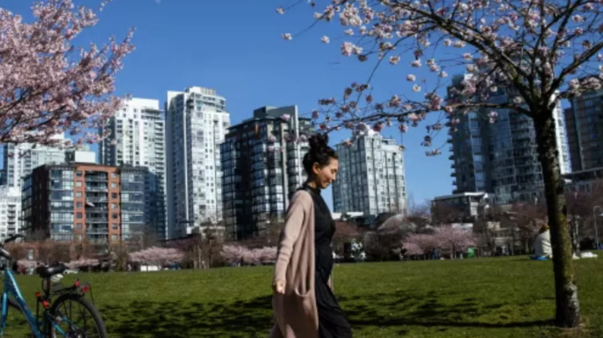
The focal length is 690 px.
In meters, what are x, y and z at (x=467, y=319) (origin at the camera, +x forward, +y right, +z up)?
(9.56, 2.30, -2.08)

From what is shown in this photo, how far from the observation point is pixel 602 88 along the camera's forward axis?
10.5 metres

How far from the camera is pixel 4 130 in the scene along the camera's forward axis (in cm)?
1513

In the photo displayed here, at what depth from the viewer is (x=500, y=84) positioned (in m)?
11.4

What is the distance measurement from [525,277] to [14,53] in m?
11.7

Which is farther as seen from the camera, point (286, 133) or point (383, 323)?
point (286, 133)

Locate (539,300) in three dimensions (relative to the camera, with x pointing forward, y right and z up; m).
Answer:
(10.35, 3.58, -1.99)

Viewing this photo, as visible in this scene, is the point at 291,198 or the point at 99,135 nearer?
the point at 291,198

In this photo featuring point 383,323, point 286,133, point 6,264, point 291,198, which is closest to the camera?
point 291,198

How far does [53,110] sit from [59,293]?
8767mm

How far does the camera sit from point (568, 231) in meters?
8.92

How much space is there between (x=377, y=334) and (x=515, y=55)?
15.1 ft

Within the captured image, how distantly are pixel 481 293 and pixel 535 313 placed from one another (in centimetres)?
207

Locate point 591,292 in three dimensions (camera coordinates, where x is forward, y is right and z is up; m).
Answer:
(10.71, 4.54, -1.93)

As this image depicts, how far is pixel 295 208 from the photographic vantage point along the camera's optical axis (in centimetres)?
569

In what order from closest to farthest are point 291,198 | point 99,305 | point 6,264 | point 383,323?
point 291,198 → point 6,264 → point 383,323 → point 99,305

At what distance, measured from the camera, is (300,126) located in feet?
40.7

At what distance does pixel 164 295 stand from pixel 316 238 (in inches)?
432

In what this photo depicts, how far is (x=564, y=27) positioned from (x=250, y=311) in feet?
23.7

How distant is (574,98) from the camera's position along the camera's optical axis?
33.7 ft

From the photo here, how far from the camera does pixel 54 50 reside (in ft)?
54.1

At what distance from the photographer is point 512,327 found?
8.84m

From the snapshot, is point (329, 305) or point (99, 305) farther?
point (99, 305)
